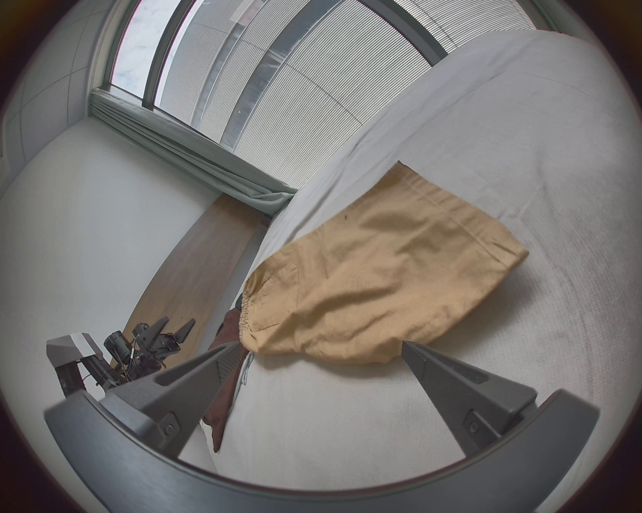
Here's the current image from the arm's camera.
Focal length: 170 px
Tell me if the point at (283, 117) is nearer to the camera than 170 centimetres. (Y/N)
Y.
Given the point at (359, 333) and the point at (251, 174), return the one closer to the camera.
The point at (359, 333).
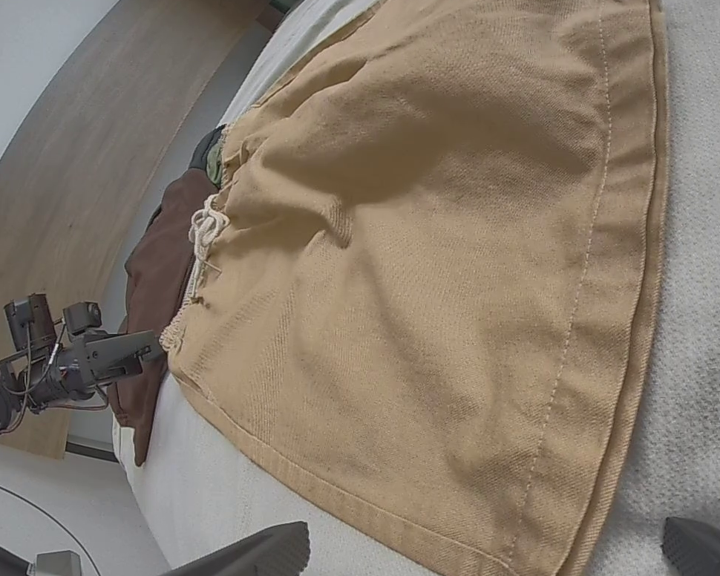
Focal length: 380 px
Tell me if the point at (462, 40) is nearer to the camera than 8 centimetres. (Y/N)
N.
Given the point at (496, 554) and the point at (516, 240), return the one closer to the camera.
The point at (496, 554).
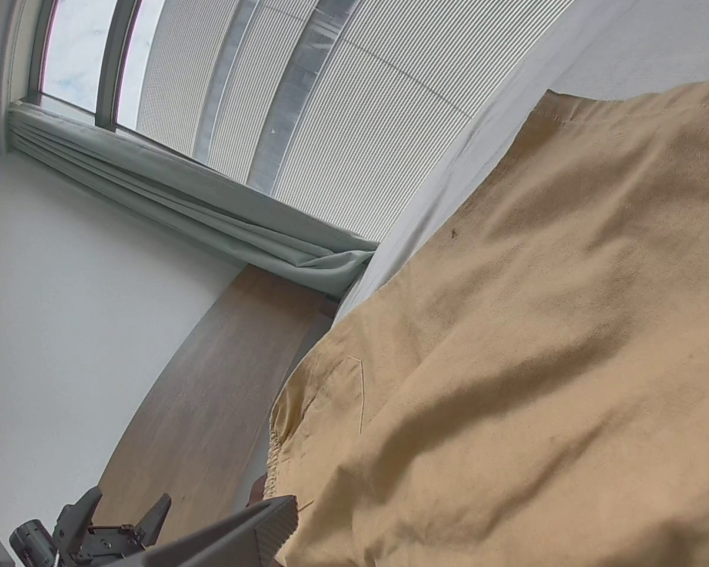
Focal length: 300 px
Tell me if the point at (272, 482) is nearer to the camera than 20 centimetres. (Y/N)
N.
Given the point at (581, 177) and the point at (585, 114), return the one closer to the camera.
The point at (581, 177).
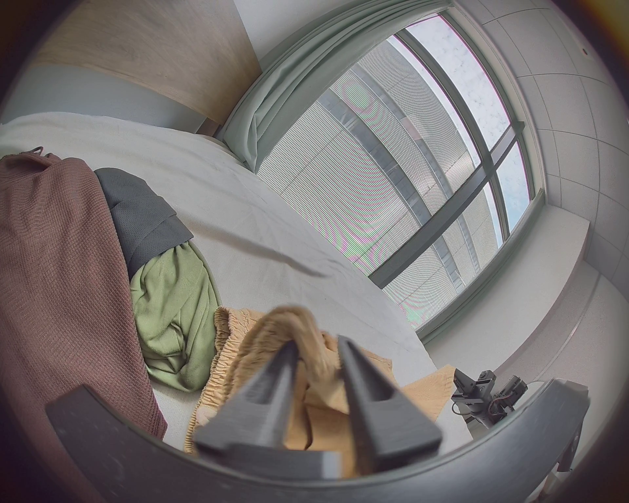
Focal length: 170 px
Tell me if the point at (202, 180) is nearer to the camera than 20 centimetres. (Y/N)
N.
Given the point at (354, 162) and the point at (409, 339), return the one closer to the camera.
The point at (409, 339).
